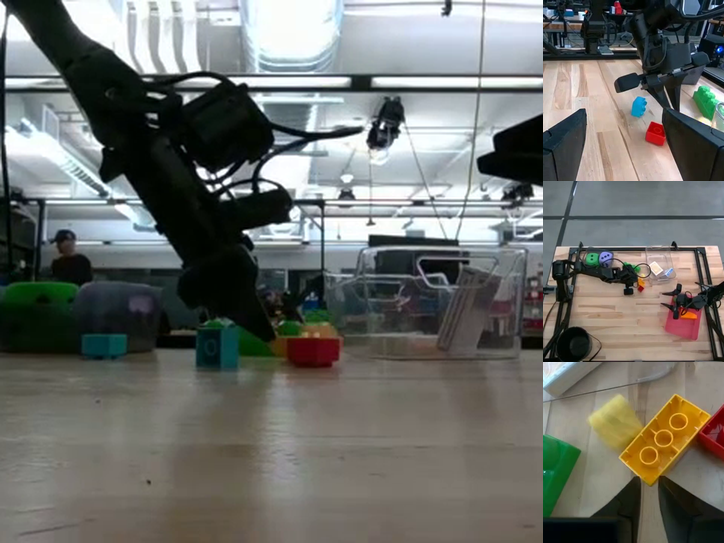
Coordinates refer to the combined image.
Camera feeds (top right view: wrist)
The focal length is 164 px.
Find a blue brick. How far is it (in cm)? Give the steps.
Pixel: (639, 106)
Edges: (637, 117), (640, 96)
Apparent span = √((640 − 637)² + (117 − 96)²) = 21 px
Actual span ≈ 4.5 cm
Distance = focal length × actual span / apparent span = 164 × 4.5 / 21 = 35.1 cm
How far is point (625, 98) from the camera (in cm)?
41.7
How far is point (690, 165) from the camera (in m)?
0.08
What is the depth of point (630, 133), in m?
0.31
